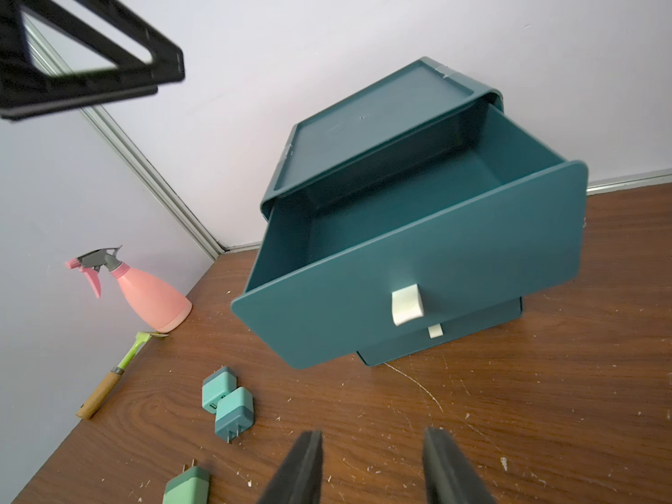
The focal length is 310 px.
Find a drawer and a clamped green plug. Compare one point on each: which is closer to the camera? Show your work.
Drawer: pixel (459, 217), depth ≈ 14.9 cm
Clamped green plug: pixel (186, 491), depth ≈ 33.3 cm
Comparison: 14.9 < 33.3
Answer: drawer
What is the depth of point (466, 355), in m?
0.33
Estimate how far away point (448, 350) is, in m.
0.35
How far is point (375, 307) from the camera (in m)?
0.18
